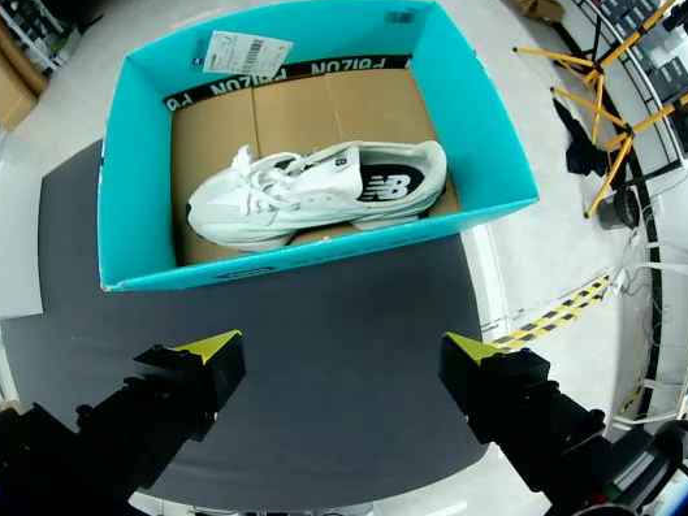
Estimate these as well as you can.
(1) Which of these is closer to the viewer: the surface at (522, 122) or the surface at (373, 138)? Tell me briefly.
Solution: The surface at (373, 138).
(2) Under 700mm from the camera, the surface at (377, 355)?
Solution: Yep.
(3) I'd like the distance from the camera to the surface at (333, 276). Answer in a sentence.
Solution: It's about 340mm away.
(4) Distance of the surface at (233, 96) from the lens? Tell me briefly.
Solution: About 341mm.
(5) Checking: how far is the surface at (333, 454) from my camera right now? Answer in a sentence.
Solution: Its depth is about 321mm.
